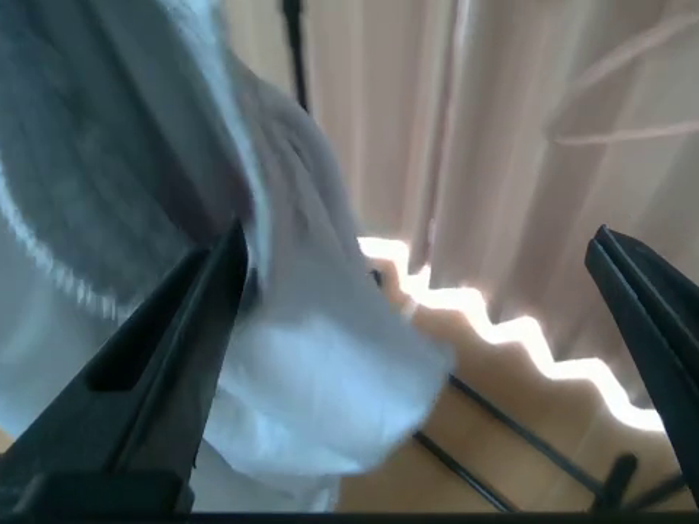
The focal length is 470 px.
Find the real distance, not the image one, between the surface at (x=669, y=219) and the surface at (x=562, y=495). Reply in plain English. The 3D distance between the surface at (x=669, y=219) and the surface at (x=562, y=495) comes to 55.2 cm.
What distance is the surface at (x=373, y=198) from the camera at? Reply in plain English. The z-distance from the camera to the surface at (x=373, y=198) is 114.1 cm.
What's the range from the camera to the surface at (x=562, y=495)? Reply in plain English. Seen from the camera, the surface at (x=562, y=495) lies at a depth of 86.4 cm.
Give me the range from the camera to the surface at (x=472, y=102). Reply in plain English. In this image, the depth of the surface at (x=472, y=102) is roughly 76.6 cm.
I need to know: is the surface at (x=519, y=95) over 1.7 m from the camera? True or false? false
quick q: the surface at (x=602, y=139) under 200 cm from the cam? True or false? true
